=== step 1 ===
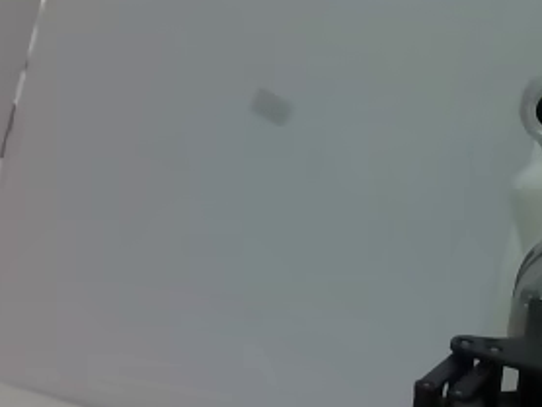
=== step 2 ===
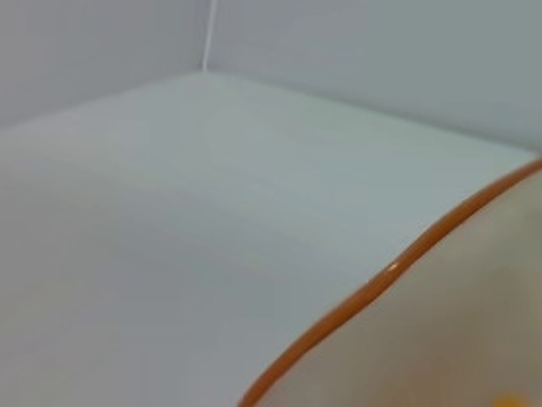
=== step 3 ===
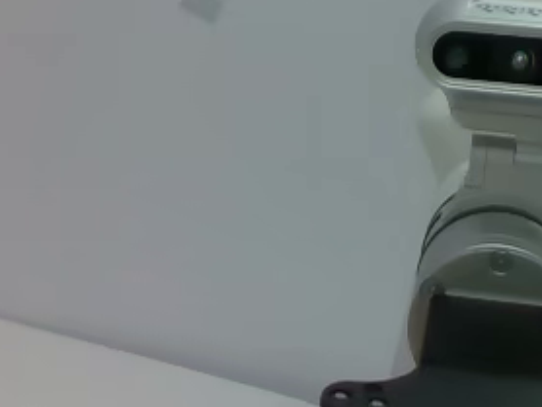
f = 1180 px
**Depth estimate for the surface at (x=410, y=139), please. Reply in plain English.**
The surface at (x=410, y=139) sits about 868 mm away.

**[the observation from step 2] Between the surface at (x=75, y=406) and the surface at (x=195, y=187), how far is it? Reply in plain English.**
Somewhere around 235 mm.

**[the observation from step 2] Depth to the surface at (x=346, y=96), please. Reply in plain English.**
I'd estimate 850 mm.

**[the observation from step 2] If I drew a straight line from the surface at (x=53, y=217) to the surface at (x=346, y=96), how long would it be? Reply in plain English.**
My estimate is 340 mm.

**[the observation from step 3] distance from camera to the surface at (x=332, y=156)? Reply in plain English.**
About 876 mm.

